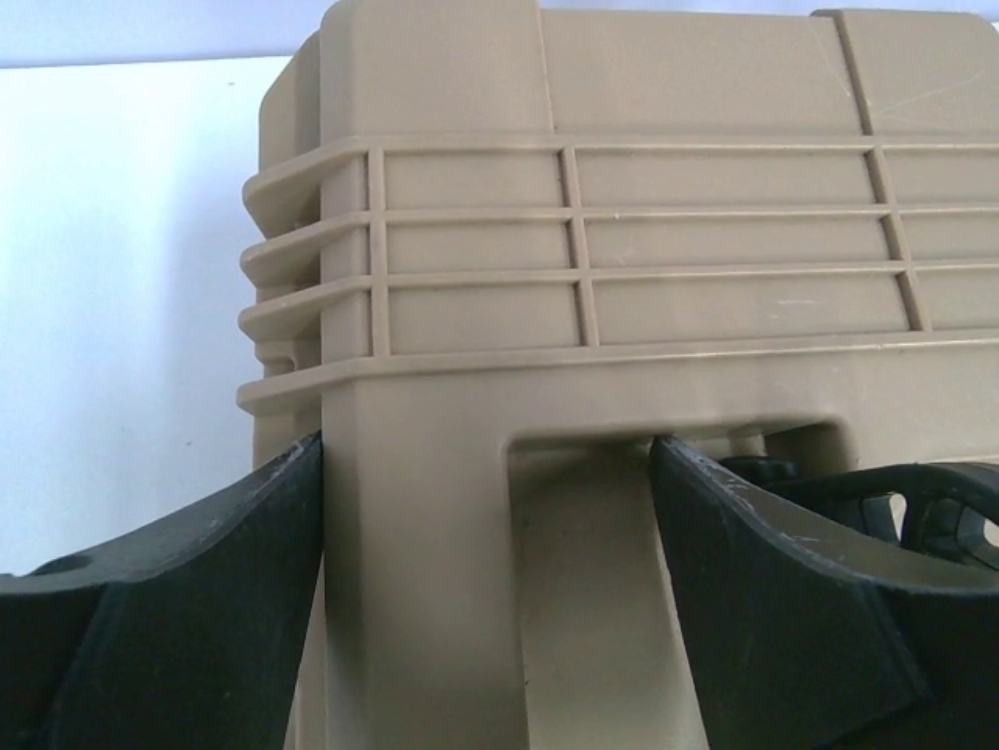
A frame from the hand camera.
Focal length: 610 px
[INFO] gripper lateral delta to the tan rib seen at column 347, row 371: Left 3 cm.
